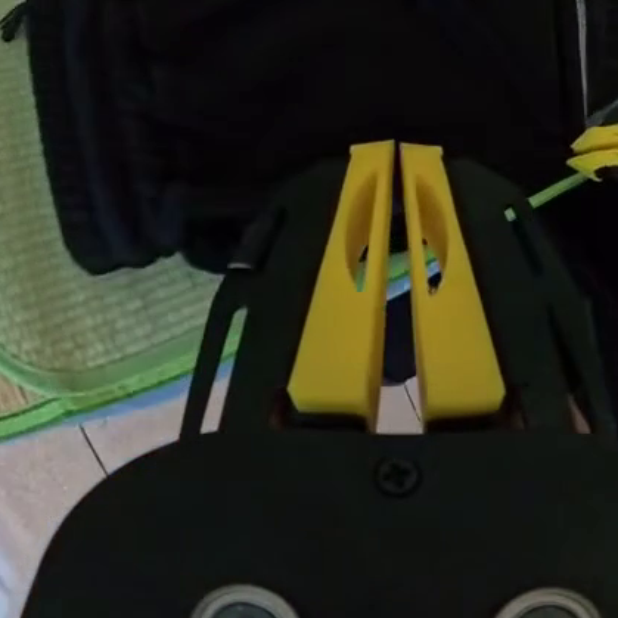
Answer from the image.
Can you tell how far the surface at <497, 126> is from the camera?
Somewhere near 33.0 cm.

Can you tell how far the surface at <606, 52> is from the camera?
Somewhere near 39.0 cm.

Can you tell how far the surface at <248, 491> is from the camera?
Somewhere near 6.0 cm.

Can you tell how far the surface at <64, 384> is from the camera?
Somewhere near 25.6 cm.

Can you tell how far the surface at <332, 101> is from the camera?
Somewhere near 27.8 cm.

